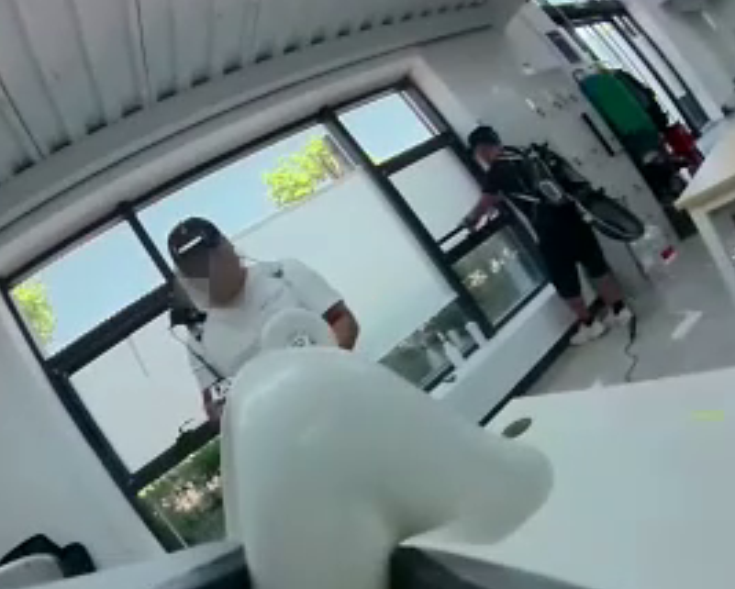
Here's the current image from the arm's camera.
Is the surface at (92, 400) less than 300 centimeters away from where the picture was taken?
Yep
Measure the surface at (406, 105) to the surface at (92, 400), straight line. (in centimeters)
324.5 centimeters
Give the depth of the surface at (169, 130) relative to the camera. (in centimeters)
224.5 centimeters
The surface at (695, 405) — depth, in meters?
0.370 meters
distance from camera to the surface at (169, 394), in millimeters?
2153 millimeters
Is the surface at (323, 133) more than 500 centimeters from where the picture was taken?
Nope
